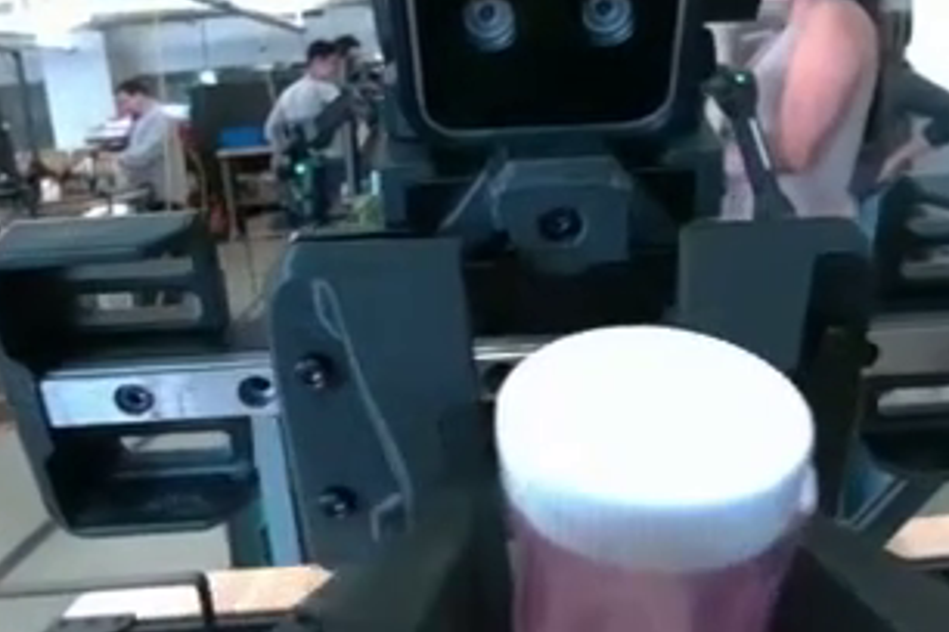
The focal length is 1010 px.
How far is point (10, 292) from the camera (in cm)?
16.0
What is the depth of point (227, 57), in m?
4.916
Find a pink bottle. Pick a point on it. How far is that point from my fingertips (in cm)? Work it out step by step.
Where the fingertips would meet: at (633, 540), depth ≈ 11.0 cm
Pink bottle: at (652, 422), depth ≈ 8.7 cm
Forward = object depth - fingertip depth = 8.7 - 11.0 = -2.3 cm
Right of the fingertips ≈ 0.0 cm
Down from the fingertips ≈ -1.4 cm
Straight-line distance = sqrt(forward^2 + right^2 + down^2) = sqrt((-2.3)^2 + 0.0^2 + (-1.4)^2) = 2.7 cm
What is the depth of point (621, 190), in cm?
16.3
